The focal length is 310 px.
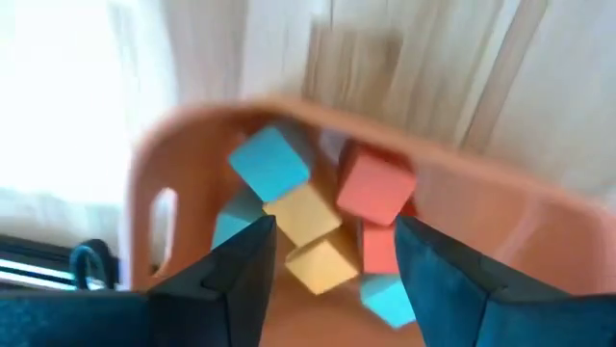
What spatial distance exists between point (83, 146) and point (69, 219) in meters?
0.064

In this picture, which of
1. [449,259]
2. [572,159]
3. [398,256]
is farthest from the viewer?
[572,159]

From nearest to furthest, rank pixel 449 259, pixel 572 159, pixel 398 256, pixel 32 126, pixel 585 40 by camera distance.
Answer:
pixel 449 259
pixel 398 256
pixel 585 40
pixel 572 159
pixel 32 126

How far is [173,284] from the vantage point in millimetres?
60

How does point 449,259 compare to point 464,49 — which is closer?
point 449,259

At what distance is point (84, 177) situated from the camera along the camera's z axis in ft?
0.651

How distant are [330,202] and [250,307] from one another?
0.091 metres

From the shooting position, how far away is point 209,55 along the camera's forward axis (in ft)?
0.510

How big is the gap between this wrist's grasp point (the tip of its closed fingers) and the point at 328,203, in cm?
4.6

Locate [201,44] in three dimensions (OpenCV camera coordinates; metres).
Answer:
(-0.054, -0.065, 0.153)

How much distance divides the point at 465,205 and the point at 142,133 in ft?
0.629

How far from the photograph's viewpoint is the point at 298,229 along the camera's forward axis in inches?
6.37

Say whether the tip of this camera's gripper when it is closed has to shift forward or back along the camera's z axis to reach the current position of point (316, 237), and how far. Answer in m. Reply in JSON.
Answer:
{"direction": "forward", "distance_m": 0.055}

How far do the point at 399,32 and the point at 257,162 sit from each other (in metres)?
0.089

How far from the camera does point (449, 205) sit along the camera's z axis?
0.182 m

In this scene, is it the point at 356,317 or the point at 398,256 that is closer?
the point at 398,256

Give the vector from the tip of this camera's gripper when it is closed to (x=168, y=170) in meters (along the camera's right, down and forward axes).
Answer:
(-0.068, -0.022, 0.018)

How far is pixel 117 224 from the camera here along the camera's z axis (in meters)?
0.215

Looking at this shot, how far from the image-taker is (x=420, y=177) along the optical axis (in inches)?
6.89

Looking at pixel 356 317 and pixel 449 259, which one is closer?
pixel 449 259

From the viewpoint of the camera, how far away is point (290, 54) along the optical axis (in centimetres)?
15.2

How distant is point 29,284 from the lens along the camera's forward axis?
0.229 meters

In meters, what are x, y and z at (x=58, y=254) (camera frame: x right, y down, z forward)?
(-0.185, 0.058, 0.227)

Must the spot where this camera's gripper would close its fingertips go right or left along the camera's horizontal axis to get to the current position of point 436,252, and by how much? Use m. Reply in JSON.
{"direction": "right", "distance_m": 0.022}

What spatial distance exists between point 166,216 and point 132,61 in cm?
9.7

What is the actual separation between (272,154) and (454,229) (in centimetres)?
12.3

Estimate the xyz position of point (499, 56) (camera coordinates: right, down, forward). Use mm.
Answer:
(88, -56, 144)
